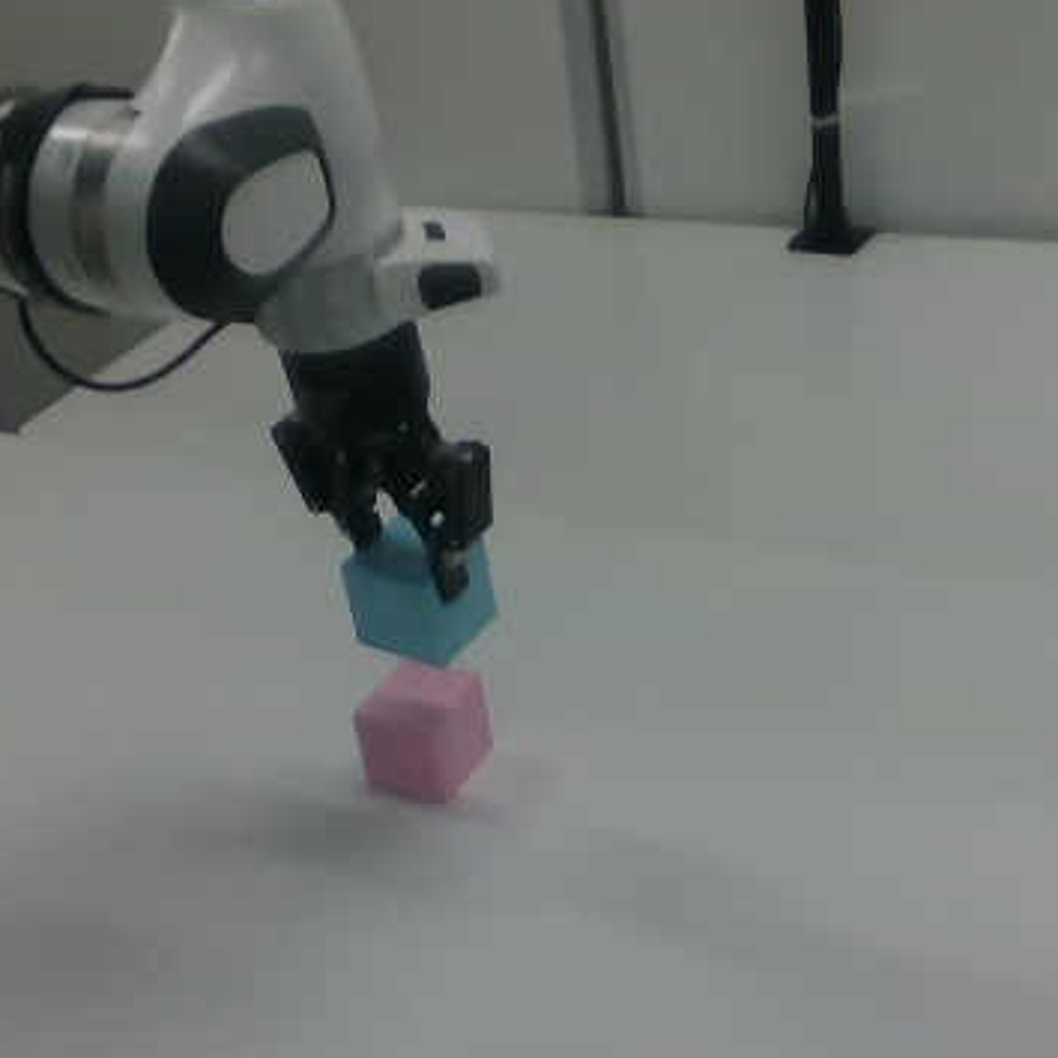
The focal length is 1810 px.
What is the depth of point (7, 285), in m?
0.871
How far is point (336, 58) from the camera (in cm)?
86.4
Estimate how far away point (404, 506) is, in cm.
100.5
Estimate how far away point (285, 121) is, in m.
0.838
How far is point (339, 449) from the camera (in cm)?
100.4
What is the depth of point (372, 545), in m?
1.073
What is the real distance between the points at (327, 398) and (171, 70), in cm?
19.3
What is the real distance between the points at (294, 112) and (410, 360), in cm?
16.2
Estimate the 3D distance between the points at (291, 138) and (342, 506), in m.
0.265
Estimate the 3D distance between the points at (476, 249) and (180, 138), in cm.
18.2
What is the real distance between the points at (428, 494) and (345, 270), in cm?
15.3
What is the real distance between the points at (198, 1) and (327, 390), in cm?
20.6
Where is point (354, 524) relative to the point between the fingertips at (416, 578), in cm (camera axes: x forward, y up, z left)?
-1.0, 3.1, 3.6
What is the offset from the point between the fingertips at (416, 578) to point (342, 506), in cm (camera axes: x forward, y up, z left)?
-2.3, 4.1, 4.1
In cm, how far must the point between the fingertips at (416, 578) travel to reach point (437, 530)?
6.3
